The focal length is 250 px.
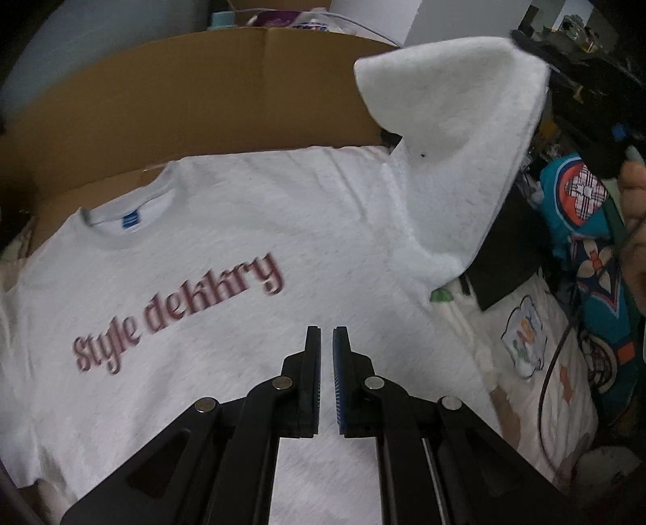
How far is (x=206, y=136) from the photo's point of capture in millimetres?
313

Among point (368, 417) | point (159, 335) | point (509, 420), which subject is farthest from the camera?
point (509, 420)

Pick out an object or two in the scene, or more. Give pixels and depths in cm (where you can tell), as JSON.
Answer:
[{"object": "brown cardboard sheet", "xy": [202, 89], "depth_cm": 24.2}, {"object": "light grey T-shirt", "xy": [226, 250], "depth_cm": 28.4}, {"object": "teal printed cloth", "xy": [586, 226]}, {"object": "patterned bed cover", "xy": [537, 364]}]

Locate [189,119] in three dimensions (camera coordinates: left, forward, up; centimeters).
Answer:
(20.0, 27.4, 22.4)

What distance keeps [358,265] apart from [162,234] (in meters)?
0.262

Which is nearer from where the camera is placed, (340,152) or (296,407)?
(296,407)

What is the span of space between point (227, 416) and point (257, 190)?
1.038ft

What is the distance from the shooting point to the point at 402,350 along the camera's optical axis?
0.284 meters

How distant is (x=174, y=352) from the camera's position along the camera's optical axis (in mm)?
217

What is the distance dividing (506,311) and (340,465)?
1.220ft

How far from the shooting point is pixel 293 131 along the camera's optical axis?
0.357m

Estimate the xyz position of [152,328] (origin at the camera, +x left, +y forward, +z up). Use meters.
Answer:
(0.190, 0.221, -0.062)

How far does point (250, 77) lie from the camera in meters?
0.251

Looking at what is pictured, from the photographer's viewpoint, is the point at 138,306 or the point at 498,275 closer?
the point at 138,306

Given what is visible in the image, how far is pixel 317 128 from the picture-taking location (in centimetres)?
36.4

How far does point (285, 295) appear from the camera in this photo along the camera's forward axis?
27.6 centimetres

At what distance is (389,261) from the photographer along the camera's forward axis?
0.324 metres

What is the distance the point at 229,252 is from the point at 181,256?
62 millimetres
